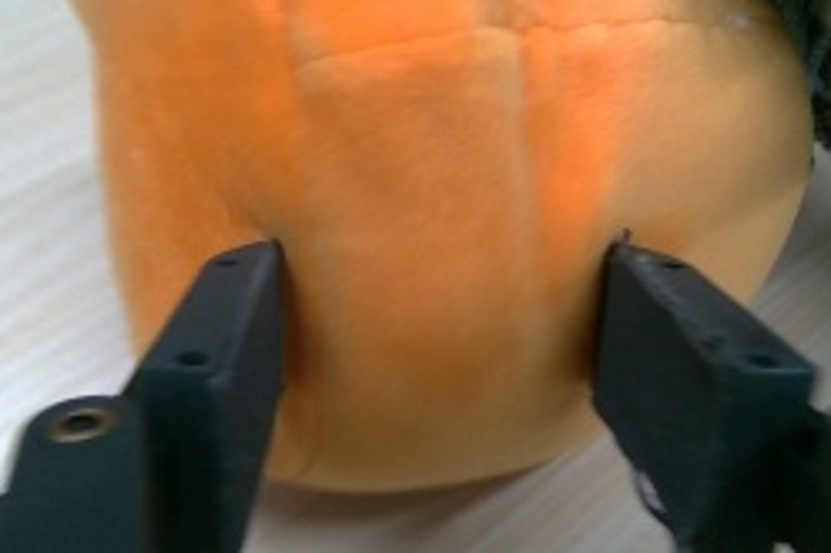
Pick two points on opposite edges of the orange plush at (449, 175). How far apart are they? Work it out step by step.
True size ≈ 12.1 cm
Endpoints: (105, 175), (805, 175)
Size in the image = 805 - 105 = 700 px
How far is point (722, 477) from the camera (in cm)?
7.3
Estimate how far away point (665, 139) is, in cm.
10.3
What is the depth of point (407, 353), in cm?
9.9
